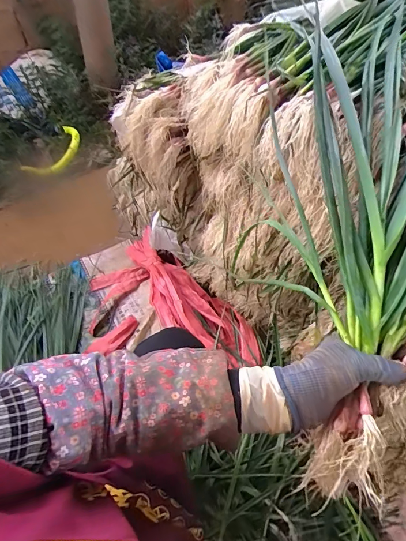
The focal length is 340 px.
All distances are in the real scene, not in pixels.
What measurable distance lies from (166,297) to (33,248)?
0.855 m

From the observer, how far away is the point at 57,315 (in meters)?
1.050

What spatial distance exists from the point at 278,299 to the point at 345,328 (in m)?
0.306

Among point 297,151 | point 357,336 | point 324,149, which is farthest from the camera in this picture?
point 297,151

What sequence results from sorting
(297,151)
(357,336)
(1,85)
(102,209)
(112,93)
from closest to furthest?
(357,336), (297,151), (102,209), (112,93), (1,85)

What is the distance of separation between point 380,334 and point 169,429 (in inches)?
9.59

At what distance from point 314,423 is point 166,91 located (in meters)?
0.713

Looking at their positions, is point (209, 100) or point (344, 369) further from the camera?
point (209, 100)

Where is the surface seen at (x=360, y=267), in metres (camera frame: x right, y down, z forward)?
(0.173, -0.003, 0.372)

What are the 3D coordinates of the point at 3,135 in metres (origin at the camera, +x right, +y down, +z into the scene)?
(-1.039, -0.705, 1.764)

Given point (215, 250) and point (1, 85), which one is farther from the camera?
point (1, 85)

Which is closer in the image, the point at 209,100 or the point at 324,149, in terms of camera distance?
the point at 324,149

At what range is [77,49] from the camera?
77.24 inches

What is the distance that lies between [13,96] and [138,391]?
7.355ft

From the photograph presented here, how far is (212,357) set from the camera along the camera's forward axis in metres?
0.380

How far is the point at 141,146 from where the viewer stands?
2.636ft

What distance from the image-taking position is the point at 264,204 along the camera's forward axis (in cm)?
62.5

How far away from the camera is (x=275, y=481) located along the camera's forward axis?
650mm

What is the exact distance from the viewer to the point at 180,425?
34.3 centimetres

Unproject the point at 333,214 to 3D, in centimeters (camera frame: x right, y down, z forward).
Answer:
(16.1, -6.9, 41.9)

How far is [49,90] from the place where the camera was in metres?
1.891

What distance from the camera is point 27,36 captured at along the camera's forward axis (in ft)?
6.411

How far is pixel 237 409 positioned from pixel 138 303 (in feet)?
2.553
